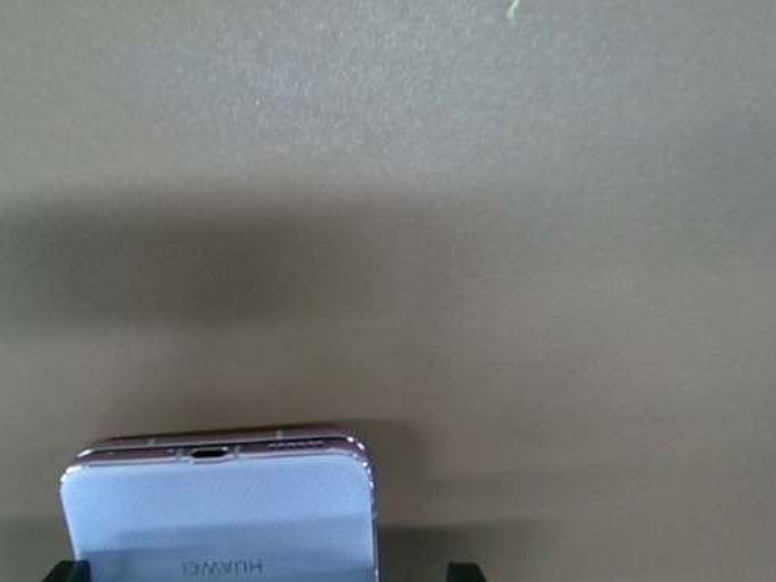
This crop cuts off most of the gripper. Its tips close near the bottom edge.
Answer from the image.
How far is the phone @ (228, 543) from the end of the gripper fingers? 1.0 inches
